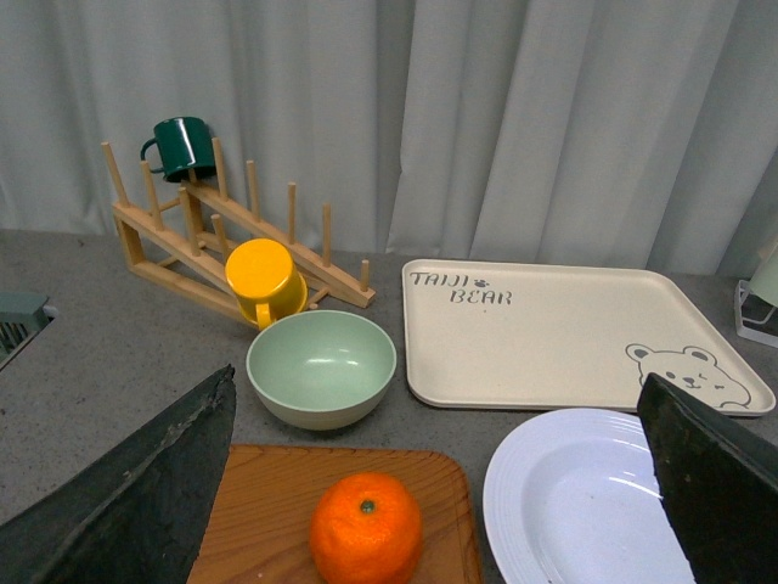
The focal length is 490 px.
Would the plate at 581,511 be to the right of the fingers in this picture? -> Yes
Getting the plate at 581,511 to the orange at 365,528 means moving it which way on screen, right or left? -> left
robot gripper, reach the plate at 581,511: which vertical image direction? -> down
